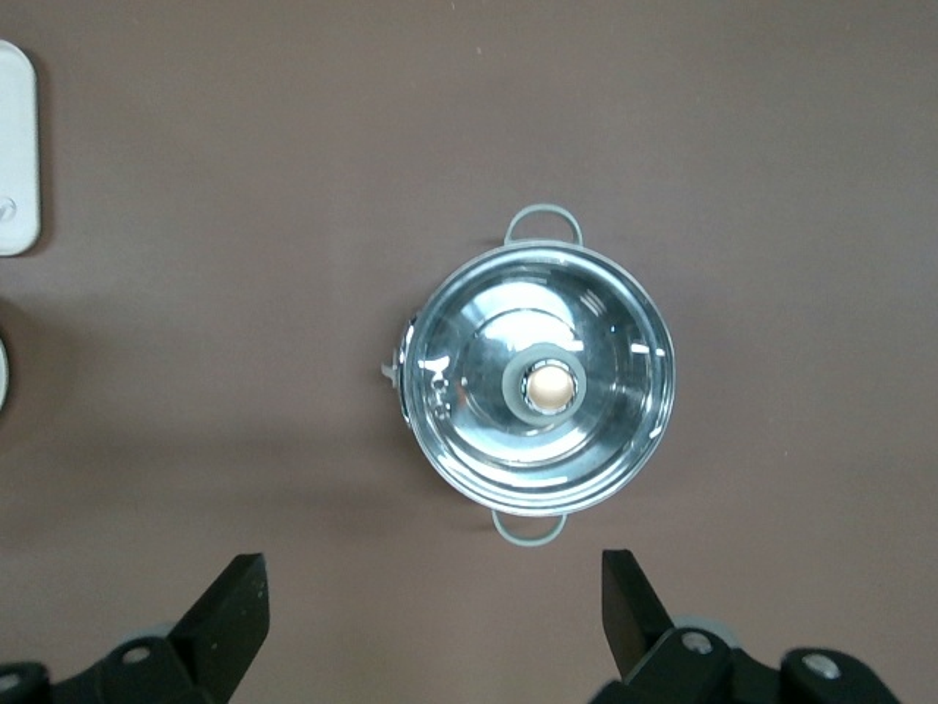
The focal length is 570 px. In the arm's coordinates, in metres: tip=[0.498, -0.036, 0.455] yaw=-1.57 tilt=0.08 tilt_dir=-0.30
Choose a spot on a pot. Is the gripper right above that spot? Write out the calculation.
Pot: at (532, 367)
Where the gripper would land: (448, 407)
Error right in the image ≈ 0.067 m
Error up in the image ≈ 0.038 m
Image right, in the arm's axes = (cos(yaw), sin(yaw)) = (cos(-1.57), sin(-1.57)) = (0.001, -1.000)
Image up, in the arm's axes = (-sin(yaw), cos(yaw)) = (1.000, 0.001)
Move = error right · image right + error up · image up = 0.067 · (0.001, -1.000) + 0.038 · (1.000, 0.001) = (0.038, -0.067) m
New position = tip + move = (0.498, -0.036) + (0.038, -0.067) = (0.536, -0.103) m
Distance to move = √(0.038² + (-0.067)²) = 0.077 m
Lined up (within 0.02 m)? 0.077 ≥ 0.02, so no
